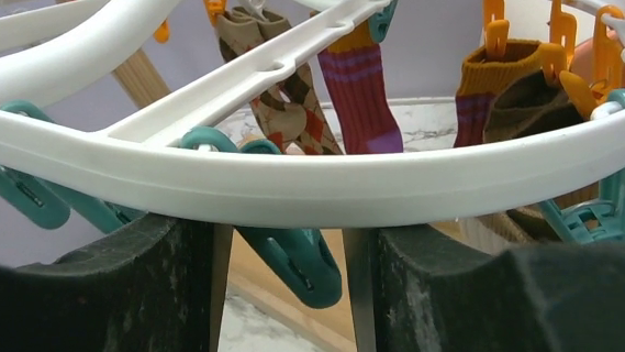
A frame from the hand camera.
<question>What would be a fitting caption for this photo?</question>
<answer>A robot gripper reaches toward a white drying rack with colorful clips and hanging socks.</answer>
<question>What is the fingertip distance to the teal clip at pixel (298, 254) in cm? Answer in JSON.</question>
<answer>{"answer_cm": 3.9}</answer>
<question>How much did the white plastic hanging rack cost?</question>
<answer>The photo can't show what the rack cost, so I can't tell.</answer>
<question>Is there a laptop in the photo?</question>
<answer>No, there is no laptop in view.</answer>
